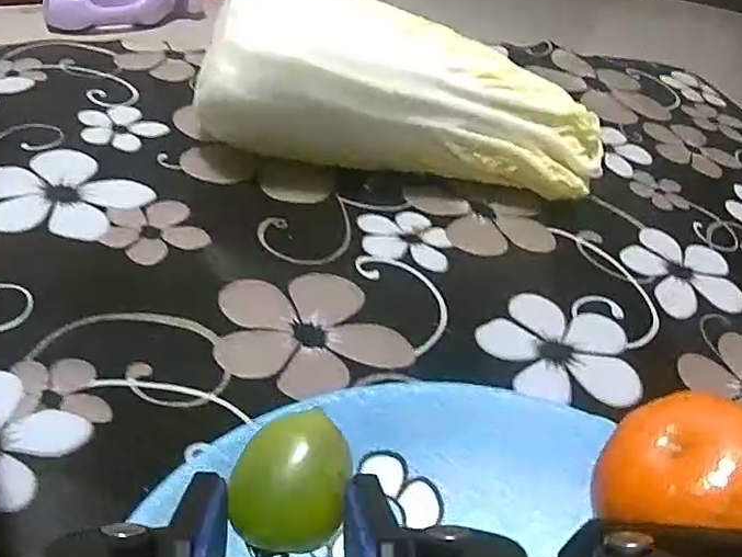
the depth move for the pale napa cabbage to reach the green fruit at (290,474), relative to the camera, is closer
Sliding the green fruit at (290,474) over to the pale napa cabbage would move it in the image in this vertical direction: up.
